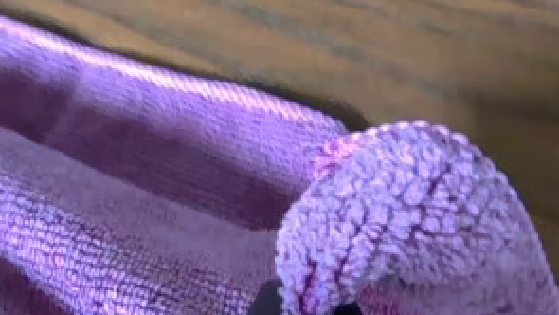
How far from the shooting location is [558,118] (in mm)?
156

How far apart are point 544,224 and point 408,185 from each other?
81mm

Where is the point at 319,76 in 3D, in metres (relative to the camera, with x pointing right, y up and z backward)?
(0.011, 0.023, -0.171)

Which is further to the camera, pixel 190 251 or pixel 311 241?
pixel 190 251

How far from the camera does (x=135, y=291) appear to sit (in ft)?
0.483

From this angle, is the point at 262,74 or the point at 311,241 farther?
the point at 262,74

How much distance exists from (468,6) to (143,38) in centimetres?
9.6

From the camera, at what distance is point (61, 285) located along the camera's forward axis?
15.3 centimetres

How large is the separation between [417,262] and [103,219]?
0.093 meters

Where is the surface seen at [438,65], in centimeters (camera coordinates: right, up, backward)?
(4.3, 2.5, -16.4)

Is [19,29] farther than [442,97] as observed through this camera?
Yes

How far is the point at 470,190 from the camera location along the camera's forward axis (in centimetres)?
9.0

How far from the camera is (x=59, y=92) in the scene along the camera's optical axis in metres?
0.186

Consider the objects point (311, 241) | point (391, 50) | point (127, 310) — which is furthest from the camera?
point (391, 50)

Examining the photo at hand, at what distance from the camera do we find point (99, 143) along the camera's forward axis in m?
0.179

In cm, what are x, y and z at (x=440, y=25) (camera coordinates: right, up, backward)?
(4.5, 3.6, -16.6)

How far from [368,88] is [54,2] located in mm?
104

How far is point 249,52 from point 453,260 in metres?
0.099

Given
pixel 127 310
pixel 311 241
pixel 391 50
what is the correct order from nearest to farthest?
pixel 311 241 < pixel 127 310 < pixel 391 50

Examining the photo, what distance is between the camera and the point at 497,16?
0.164 meters

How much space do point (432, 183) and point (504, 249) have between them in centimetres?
2.2

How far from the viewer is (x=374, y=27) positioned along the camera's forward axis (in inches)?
6.71

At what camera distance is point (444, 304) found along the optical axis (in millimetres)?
104
